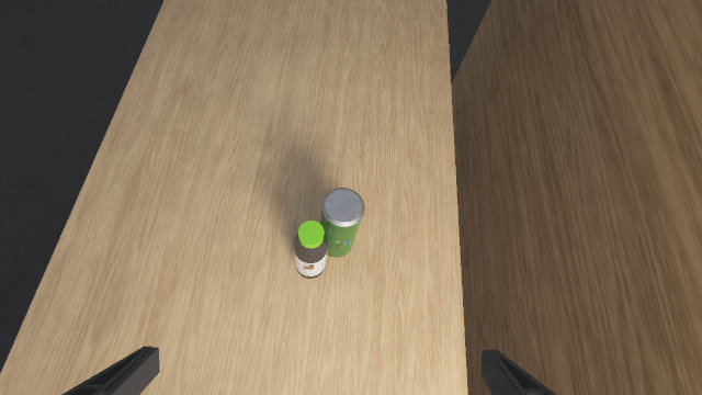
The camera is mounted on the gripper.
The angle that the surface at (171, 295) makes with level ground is 0°.
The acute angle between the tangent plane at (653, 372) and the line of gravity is 0°.
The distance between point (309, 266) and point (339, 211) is 9 centimeters.
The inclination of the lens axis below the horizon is 63°.
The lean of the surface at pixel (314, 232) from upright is 90°.
